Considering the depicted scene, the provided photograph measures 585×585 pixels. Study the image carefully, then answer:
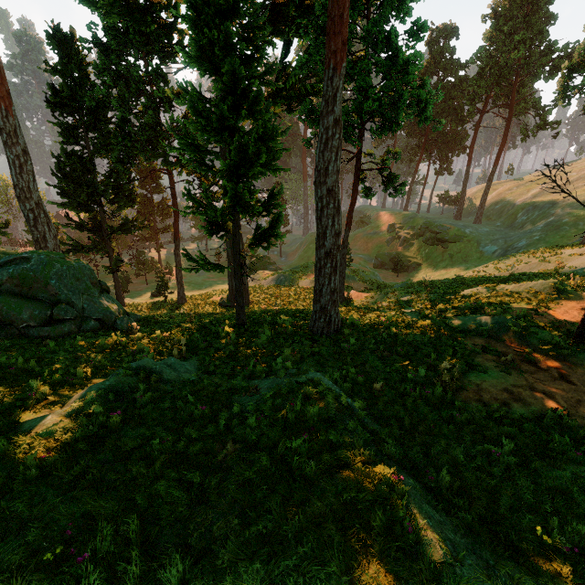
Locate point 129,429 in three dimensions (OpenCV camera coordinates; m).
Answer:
(-2.93, 2.45, 5.25)

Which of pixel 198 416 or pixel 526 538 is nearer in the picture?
pixel 526 538

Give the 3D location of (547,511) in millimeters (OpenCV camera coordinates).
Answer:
(3505, 3014, 4027)

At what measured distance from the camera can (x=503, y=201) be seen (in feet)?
179

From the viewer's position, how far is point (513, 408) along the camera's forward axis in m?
6.74

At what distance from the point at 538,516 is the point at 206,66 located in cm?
1392

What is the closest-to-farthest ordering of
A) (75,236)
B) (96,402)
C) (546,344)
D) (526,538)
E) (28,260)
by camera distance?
(526,538) → (96,402) → (546,344) → (28,260) → (75,236)

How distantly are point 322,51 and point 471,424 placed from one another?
740 inches

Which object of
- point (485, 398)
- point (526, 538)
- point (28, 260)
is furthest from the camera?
point (28, 260)

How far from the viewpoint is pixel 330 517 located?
310 centimetres

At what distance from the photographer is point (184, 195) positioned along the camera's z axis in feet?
35.4

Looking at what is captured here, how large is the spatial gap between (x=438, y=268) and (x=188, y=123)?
41.0m

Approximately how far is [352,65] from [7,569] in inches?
857

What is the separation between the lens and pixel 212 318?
1861 centimetres

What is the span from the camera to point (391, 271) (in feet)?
145

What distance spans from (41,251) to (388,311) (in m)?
17.5

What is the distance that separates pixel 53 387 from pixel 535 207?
58.6 meters

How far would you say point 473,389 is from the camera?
294 inches

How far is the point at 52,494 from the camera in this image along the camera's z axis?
3.65m

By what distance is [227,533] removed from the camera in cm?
300

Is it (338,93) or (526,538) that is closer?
(526,538)

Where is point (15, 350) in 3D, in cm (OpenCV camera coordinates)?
(-970, 203, 1023)

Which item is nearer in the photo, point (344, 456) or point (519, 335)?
point (344, 456)
